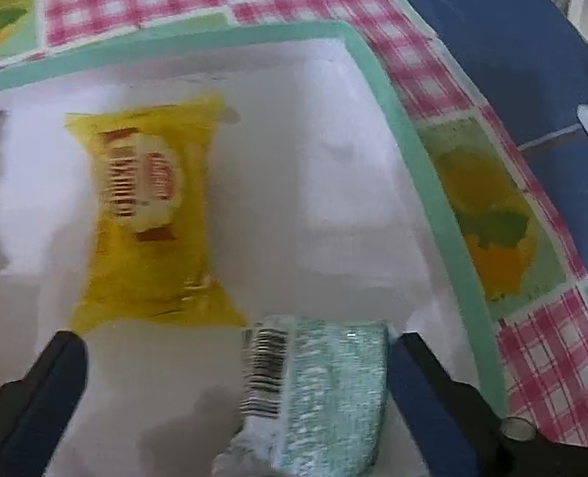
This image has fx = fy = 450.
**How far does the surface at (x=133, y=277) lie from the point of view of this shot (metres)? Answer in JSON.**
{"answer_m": 0.150}

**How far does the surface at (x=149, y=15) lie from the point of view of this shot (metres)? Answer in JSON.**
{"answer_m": 0.259}

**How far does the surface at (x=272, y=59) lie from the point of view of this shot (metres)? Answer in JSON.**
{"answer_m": 0.244}

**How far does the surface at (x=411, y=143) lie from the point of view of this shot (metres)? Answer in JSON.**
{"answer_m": 0.211}

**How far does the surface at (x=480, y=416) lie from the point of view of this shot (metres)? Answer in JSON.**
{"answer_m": 0.080}

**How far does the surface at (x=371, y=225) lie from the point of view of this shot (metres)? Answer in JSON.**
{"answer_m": 0.215}

